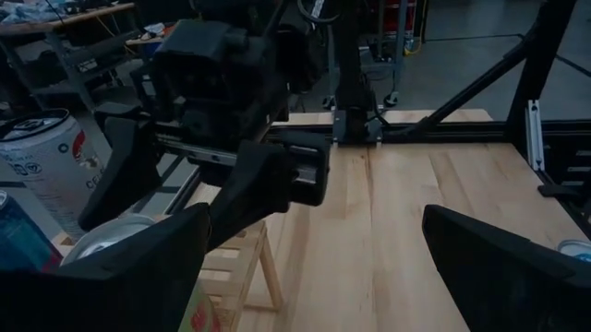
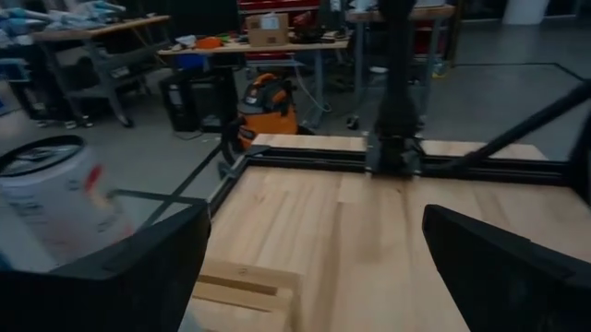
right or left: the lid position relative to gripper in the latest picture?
left

